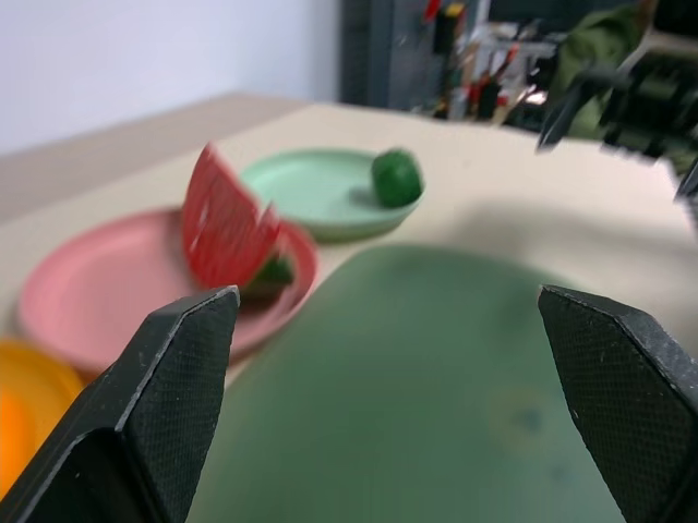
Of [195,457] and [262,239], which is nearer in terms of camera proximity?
[195,457]

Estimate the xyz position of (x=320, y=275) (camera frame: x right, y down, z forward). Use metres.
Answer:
(-0.023, 0.009, 0.332)

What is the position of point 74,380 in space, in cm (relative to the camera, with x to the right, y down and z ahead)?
(-13.8, 5.9, 21.2)

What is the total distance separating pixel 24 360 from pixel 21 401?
21 millimetres

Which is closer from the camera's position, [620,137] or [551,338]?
[551,338]

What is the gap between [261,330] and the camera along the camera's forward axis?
0.877 feet

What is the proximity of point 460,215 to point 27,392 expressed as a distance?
36.9 centimetres

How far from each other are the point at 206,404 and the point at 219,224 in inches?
9.08

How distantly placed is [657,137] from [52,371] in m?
0.366

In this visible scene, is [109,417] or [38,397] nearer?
[109,417]

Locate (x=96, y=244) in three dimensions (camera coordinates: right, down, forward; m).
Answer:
(-0.194, -0.015, 0.325)

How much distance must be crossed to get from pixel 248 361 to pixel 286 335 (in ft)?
0.099

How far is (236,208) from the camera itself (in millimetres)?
288

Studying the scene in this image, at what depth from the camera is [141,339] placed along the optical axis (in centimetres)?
6.9

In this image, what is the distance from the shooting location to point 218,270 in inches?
11.23

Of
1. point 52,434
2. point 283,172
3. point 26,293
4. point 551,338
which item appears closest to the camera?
point 52,434

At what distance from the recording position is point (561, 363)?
0.089 meters

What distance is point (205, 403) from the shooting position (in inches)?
3.11

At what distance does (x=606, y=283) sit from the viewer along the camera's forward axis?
0.330m

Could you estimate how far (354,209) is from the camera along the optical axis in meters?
0.424

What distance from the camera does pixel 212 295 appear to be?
88 millimetres

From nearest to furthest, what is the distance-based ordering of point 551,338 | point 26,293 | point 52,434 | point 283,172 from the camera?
point 52,434
point 551,338
point 26,293
point 283,172

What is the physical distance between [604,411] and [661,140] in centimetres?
25.5
